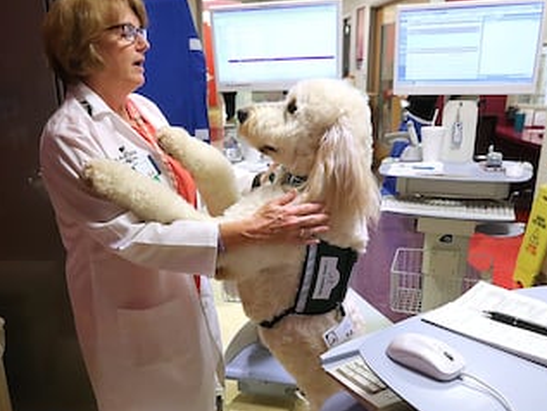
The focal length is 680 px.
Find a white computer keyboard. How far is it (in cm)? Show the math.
Pixel: (452, 208)
Endpoints: (382, 204), (515, 213)
Size in the image = sqrt((515 - 382)^2 + (213 - 204)^2) = 133 px
True size ≈ 45.3 cm
Distance = focal length * true size / size in the image = 680 * 45.3 / 133 = 231.6 cm
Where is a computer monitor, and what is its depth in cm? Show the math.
Pixel: (468, 47)
Endpoints: (394, 57), (542, 37)
Size in the image = sqrt((542 - 394)^2 + (57 - 37)^2) = 149 px
True size ≈ 54.7 cm
Distance = focal length * true size / size in the image = 680 * 54.7 / 149 = 249.6 cm
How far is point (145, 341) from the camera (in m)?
1.52
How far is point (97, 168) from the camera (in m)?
1.31
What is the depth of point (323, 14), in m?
2.51
